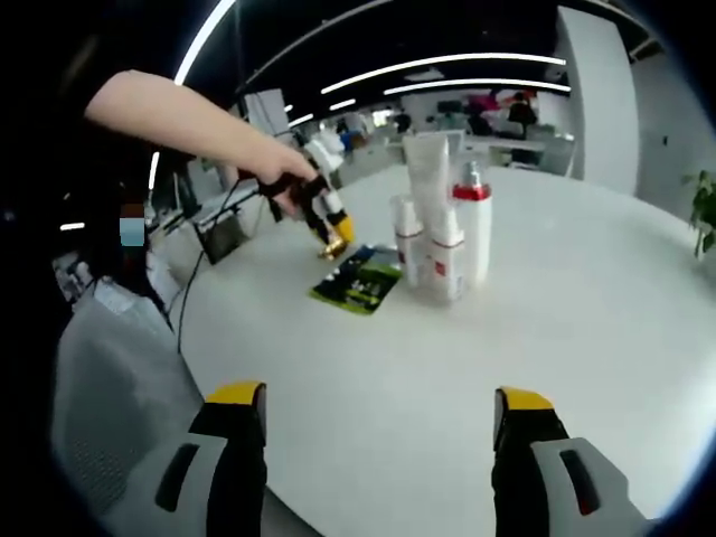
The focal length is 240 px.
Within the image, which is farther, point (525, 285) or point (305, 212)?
point (305, 212)

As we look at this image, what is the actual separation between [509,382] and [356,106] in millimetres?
4784

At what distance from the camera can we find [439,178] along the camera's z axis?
23.1cm

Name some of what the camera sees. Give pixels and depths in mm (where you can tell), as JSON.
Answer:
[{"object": "green sachet", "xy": [360, 282], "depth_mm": 338}, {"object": "table", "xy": [627, 280]}]

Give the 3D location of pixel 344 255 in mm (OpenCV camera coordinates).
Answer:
(-48, -43, 419)

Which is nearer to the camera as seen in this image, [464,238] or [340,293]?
[464,238]

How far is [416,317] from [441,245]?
0.284 ft

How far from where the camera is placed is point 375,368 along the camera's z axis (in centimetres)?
22.0

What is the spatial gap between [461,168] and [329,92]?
4891mm

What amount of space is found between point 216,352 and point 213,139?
28.4 centimetres

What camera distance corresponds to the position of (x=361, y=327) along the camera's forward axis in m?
0.270

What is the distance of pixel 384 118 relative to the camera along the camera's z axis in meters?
3.563

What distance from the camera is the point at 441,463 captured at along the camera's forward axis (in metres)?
0.132

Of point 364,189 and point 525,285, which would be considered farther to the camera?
point 364,189

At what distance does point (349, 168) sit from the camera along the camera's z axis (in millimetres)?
2758

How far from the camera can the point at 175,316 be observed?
381mm

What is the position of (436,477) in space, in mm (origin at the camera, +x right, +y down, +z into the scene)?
(48, 145, 124)

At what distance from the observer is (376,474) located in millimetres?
134
